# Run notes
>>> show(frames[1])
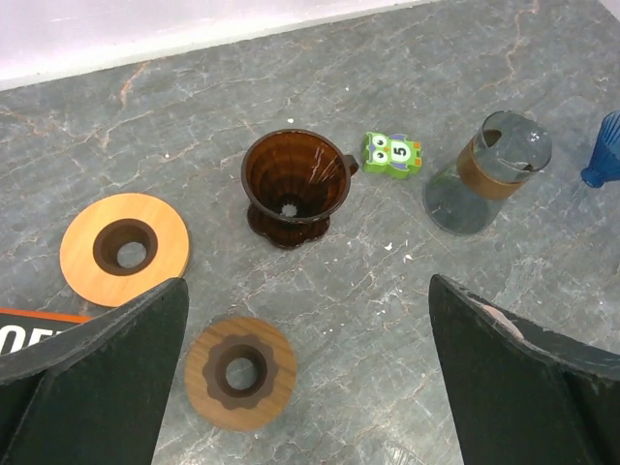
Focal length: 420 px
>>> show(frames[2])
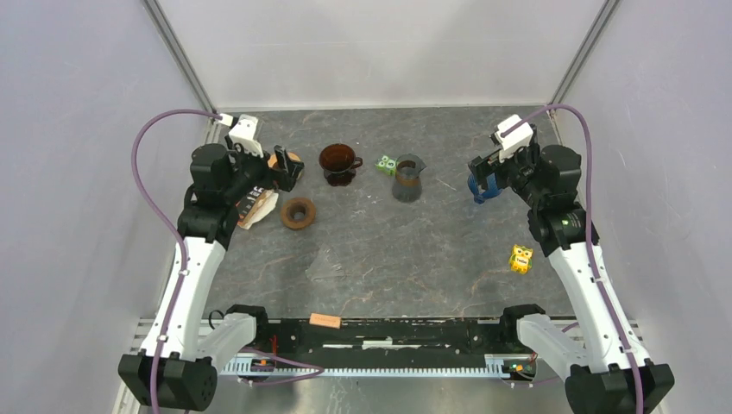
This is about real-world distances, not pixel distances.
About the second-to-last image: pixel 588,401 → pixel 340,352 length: 0.372 meters
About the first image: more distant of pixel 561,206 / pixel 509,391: pixel 561,206
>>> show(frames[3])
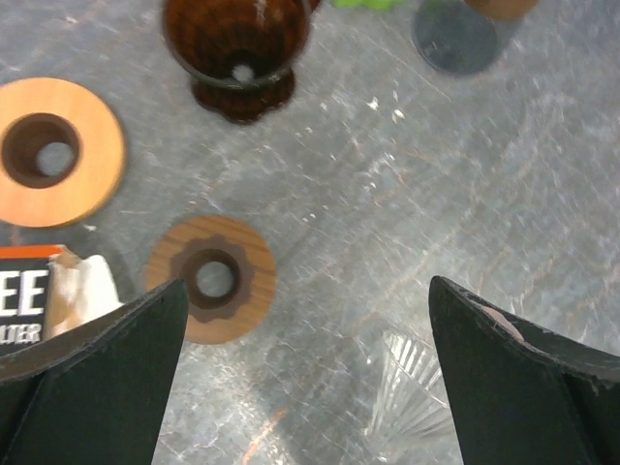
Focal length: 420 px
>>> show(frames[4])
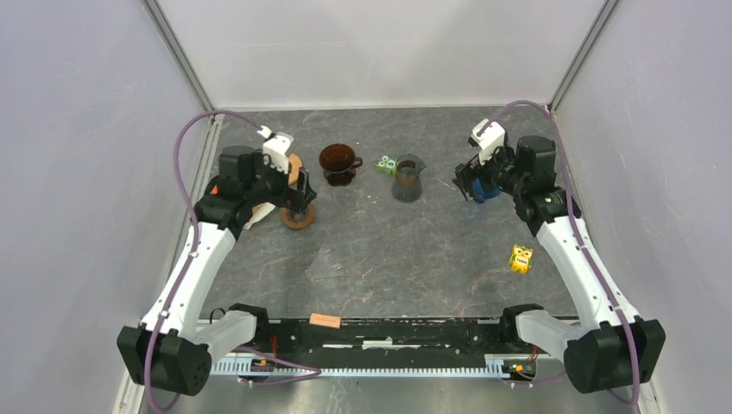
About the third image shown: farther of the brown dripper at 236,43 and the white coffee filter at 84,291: the brown dripper
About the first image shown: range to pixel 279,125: 0.529 meters
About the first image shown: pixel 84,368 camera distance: 0.081 meters
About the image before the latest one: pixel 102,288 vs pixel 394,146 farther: pixel 394,146
